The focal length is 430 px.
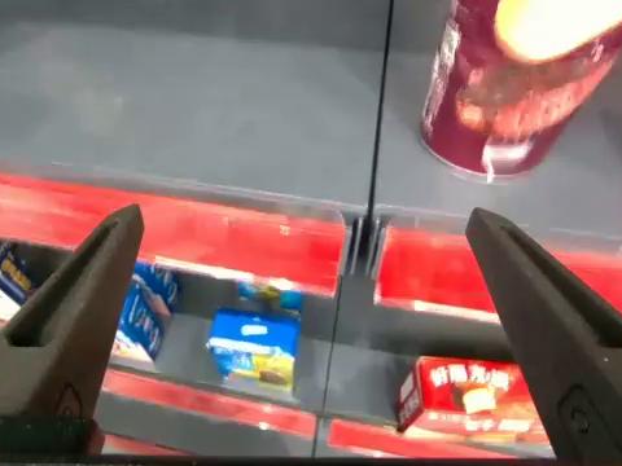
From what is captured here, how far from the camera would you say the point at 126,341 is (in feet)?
1.688

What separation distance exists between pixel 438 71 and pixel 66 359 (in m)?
0.194

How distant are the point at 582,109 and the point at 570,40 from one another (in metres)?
0.110

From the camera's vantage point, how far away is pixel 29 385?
0.063m

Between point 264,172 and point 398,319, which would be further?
point 398,319

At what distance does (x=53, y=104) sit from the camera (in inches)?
9.98

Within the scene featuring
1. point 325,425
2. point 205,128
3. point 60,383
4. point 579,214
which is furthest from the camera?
point 325,425

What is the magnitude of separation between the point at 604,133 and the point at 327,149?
0.151 metres

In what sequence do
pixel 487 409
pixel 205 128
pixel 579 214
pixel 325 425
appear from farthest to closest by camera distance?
pixel 325 425 → pixel 487 409 → pixel 205 128 → pixel 579 214

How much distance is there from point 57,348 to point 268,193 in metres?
0.152

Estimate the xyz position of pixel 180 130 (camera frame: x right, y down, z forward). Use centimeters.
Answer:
(-7.6, -6.0, 24.1)

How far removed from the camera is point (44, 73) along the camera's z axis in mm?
271

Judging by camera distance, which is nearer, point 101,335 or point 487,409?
point 101,335

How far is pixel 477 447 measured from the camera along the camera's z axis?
516mm

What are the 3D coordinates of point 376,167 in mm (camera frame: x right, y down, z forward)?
(34, -35, 228)

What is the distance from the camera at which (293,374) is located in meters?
0.501

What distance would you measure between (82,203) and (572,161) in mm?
262

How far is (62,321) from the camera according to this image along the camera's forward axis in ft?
0.251

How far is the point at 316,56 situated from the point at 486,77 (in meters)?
0.131

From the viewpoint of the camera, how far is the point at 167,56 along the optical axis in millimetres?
280

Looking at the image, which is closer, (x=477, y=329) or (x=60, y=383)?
(x=60, y=383)

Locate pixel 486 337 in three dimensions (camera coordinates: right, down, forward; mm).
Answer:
(240, 144, 601)

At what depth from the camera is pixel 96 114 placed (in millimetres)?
248
